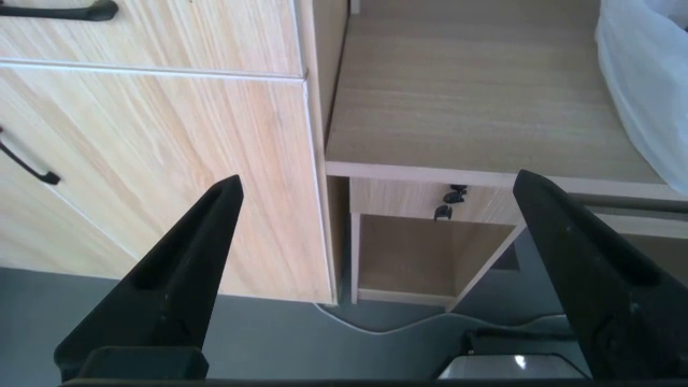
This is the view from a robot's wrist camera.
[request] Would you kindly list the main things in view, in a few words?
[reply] Wooden cabinet, desk, drawer unit, cable, white plastic, gripper fingers
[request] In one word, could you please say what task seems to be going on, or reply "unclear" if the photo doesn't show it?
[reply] Unclear
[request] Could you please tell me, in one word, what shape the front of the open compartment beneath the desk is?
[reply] Rectangular
[request] Depth estimate for the point at (662, 249), please. Measure in m. A rough figure will do. Answer in a sentence.
[reply] From the viewpoint of this photo, the point at (662, 249) is 0.89 meters away.
